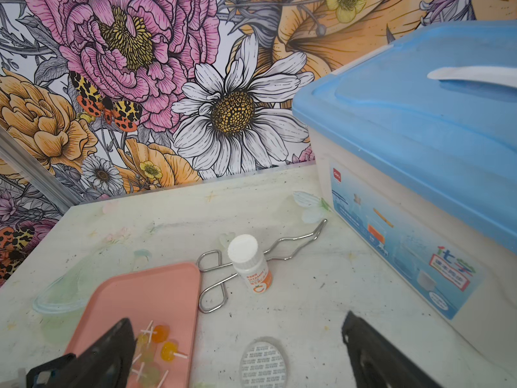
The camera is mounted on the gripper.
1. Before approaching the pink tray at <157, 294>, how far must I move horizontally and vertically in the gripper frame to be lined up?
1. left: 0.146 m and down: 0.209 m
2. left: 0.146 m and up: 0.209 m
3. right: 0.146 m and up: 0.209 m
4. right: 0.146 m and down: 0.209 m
1
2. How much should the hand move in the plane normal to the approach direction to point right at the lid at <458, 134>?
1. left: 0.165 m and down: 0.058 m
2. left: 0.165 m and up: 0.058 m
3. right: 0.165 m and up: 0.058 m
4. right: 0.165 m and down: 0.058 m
3
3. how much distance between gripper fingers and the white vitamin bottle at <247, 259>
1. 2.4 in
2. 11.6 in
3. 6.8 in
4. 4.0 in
3
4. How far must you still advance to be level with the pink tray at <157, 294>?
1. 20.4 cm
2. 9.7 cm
1
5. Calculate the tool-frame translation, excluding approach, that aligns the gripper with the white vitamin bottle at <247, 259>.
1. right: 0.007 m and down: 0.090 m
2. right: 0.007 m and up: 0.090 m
1
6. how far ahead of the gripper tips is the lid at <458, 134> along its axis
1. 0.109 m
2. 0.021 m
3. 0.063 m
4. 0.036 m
1
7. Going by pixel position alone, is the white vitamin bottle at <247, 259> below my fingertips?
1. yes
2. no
2
